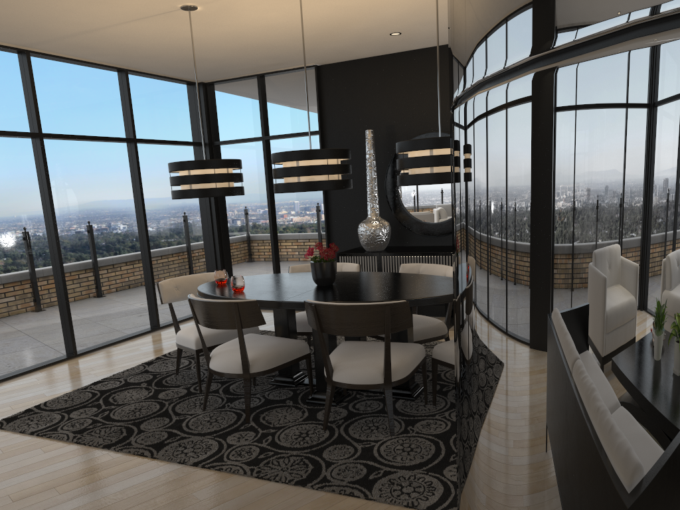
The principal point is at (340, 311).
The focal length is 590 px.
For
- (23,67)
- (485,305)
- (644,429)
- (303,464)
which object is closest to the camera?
(644,429)

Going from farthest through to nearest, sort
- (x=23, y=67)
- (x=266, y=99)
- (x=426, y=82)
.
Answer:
(x=266, y=99), (x=426, y=82), (x=23, y=67)

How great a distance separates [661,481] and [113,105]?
651 centimetres

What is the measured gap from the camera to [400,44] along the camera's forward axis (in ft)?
18.4

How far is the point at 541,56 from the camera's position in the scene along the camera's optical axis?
0.27 m

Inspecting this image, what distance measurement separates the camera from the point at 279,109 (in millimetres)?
6659

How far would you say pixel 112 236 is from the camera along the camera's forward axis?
5.95 meters

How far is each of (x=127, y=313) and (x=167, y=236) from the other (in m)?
1.03

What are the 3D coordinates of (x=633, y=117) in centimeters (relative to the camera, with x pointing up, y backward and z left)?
(7, -22, -11)

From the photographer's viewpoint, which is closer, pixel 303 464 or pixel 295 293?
pixel 303 464

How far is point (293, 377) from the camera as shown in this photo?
4.34 m

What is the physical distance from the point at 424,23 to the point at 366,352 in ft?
10.0

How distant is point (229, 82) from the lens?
22.5 feet

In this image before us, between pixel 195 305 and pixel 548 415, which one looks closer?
pixel 548 415

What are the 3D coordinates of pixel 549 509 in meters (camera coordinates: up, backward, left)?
(-0.10, -0.30, -0.11)

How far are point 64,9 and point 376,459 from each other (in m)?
3.66

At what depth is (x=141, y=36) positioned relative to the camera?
15.8ft

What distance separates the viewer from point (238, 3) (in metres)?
4.12

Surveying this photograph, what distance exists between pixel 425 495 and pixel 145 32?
163 inches

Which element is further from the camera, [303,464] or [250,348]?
[250,348]

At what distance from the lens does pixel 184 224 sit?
22.6 feet

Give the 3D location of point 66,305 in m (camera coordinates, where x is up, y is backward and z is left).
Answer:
(0.06, -5.45, 2.54)

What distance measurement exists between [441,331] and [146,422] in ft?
7.02
